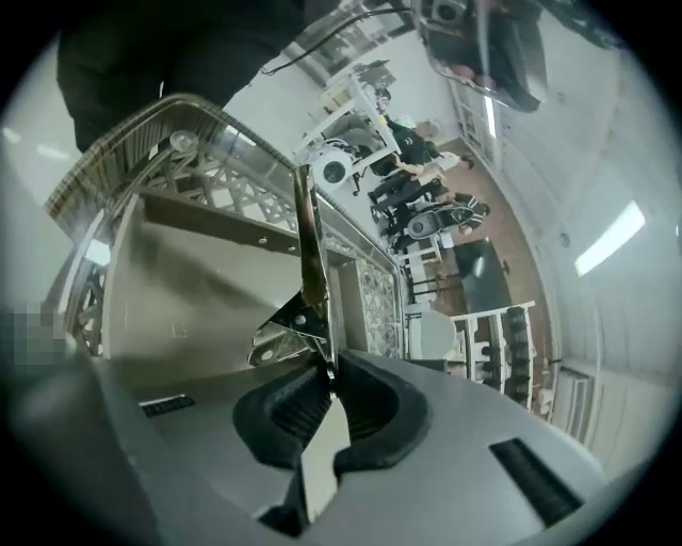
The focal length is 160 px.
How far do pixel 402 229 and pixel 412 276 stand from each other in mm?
1166

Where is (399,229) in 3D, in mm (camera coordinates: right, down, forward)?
(929, -647, 2395)

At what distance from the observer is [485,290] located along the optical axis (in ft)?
6.493

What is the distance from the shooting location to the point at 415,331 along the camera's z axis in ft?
4.061

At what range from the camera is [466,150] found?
294.2cm

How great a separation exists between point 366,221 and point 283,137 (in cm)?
137.7

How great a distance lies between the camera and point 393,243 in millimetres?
2619

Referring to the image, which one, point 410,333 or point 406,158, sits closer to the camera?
point 410,333

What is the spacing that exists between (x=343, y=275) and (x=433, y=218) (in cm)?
217.3

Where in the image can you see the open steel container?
(182,289)

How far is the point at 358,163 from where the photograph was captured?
4.310 feet

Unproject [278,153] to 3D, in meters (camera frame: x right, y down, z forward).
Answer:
(-0.087, -0.169, 0.193)

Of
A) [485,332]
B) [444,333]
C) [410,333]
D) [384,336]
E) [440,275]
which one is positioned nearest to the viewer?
[384,336]

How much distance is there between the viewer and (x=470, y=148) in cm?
288.1

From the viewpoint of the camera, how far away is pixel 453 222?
176.6 cm

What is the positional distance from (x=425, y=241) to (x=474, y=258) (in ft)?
3.310

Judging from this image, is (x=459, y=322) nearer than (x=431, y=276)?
Yes

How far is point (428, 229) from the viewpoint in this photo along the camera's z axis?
1.951 meters
